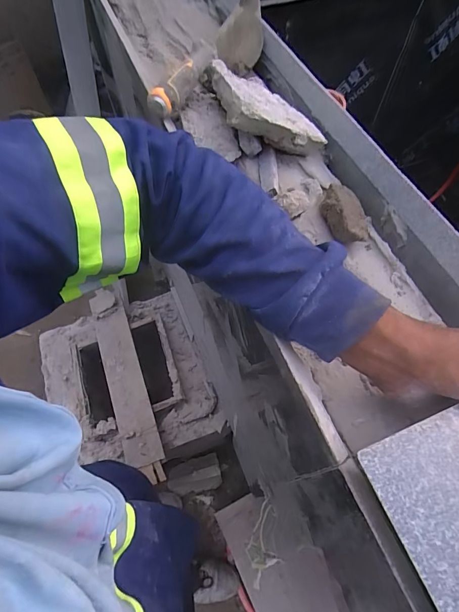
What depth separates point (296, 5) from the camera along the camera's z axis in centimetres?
84.2

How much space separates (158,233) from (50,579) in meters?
0.226

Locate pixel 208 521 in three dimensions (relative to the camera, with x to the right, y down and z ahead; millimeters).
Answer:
(-71, 715, 1192)

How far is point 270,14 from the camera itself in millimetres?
847

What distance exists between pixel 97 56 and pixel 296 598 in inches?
59.67

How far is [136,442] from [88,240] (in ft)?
2.760

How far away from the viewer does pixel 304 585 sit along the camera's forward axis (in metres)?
1.043

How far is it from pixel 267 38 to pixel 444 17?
932 millimetres

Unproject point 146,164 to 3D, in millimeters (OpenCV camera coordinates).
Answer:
(-60, -104, 262)

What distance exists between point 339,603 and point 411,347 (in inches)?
44.55

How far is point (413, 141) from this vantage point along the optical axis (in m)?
1.422

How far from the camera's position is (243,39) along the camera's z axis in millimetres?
523

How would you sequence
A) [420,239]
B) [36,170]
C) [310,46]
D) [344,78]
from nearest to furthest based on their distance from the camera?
1. [36,170]
2. [420,239]
3. [310,46]
4. [344,78]

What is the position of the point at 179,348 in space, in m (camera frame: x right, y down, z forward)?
(-0.159, 0.136, 1.148)

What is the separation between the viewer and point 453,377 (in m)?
0.226

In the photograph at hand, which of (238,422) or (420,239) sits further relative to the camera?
(238,422)

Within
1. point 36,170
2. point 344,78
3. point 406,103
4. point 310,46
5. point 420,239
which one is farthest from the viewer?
point 406,103

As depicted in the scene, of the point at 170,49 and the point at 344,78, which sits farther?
the point at 344,78

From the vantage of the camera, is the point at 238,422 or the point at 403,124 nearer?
the point at 238,422

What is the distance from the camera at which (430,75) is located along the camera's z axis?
120.2 centimetres

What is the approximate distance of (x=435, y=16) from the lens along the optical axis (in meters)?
1.028

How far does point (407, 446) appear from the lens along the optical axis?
220mm

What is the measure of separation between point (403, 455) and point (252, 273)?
153mm
